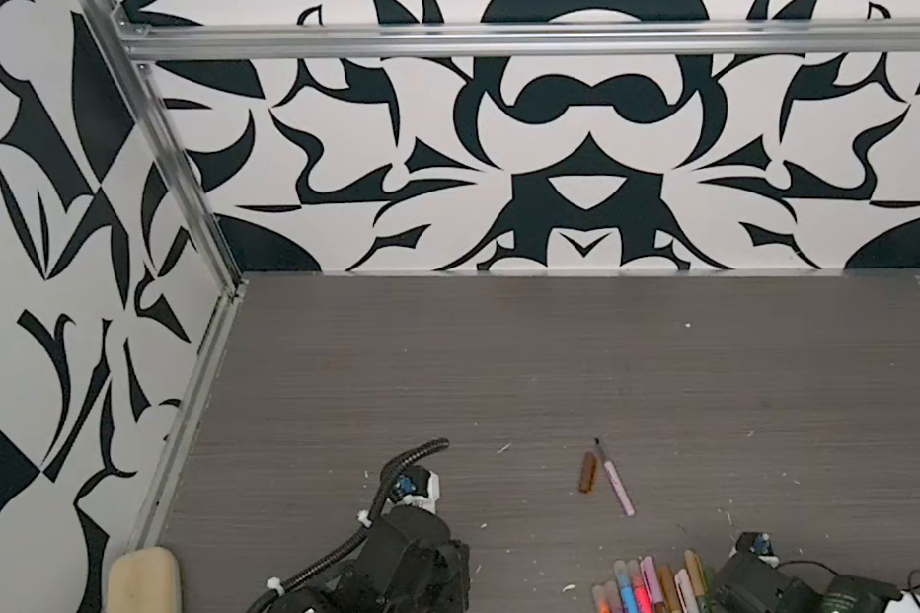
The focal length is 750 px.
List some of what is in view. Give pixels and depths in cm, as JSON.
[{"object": "pink cap brown pen", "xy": [654, 589], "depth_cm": 88.9}]
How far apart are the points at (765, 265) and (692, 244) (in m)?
0.134
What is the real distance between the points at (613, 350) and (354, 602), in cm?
40.7
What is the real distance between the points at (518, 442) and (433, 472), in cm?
27.7
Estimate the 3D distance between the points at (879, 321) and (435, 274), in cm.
72.8
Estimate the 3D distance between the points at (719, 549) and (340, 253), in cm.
76.5
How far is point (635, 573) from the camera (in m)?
0.902
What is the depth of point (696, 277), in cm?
127.3
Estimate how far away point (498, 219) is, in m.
1.197
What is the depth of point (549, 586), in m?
0.899
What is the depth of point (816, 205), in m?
1.190
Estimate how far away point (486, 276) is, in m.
1.268
